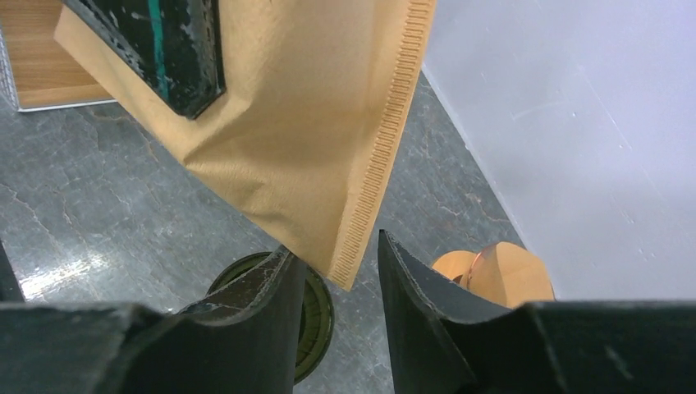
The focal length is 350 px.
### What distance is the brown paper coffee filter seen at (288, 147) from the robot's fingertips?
That's about 6 cm.

